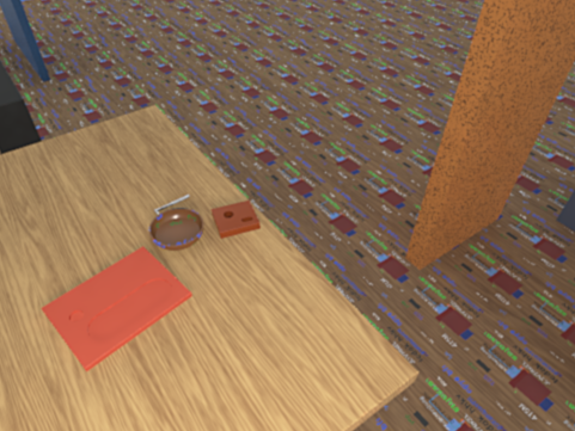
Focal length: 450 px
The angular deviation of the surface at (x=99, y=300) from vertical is 90 deg.
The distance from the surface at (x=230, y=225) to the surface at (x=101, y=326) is 25.1 centimetres.
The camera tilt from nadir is 46 deg.
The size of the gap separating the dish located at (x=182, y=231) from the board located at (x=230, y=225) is 2.0 centimetres.
